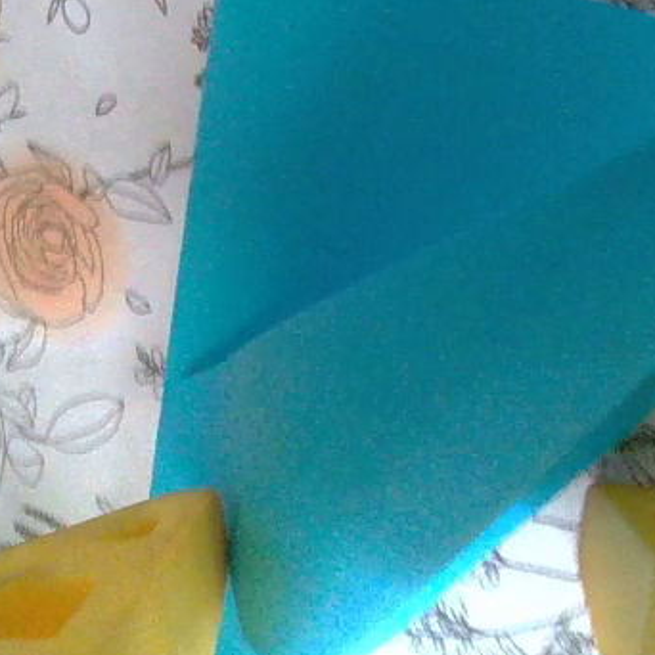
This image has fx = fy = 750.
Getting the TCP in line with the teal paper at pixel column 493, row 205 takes 0.4 inches right and 1.6 inches up.
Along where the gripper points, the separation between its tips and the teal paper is 0.3 inches.
